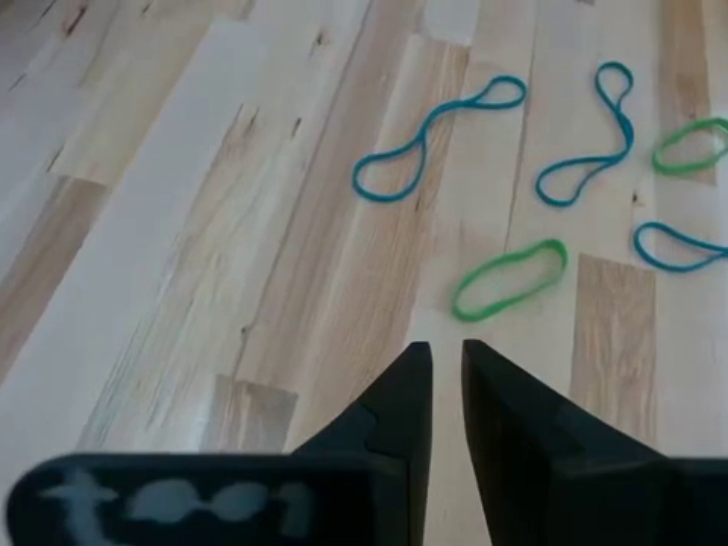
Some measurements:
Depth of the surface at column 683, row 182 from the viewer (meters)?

That's 0.300 meters.

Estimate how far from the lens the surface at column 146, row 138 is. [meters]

Approximately 0.298 meters.

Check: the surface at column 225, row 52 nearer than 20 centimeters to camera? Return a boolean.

false

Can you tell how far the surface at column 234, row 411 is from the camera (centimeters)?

About 23.3 centimeters from the camera.

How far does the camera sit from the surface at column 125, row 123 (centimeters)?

Approximately 30.3 centimeters.

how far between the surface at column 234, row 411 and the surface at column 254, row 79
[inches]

approx 8.2 inches

